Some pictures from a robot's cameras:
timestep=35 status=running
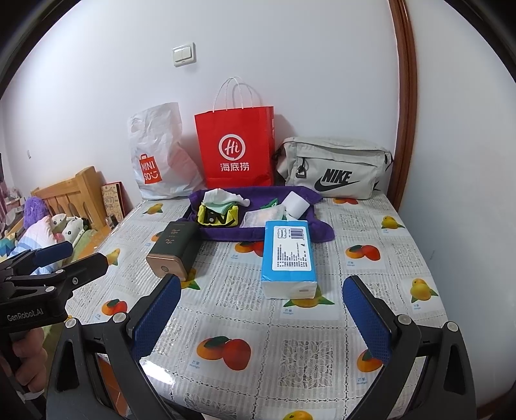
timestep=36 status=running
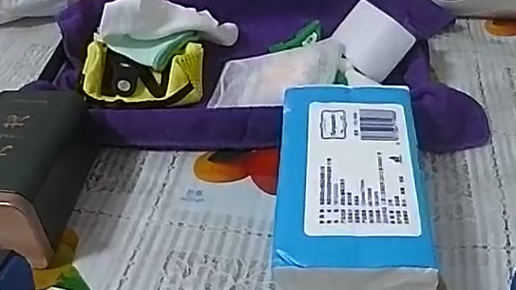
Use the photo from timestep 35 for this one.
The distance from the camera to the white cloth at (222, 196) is 20.0 inches.
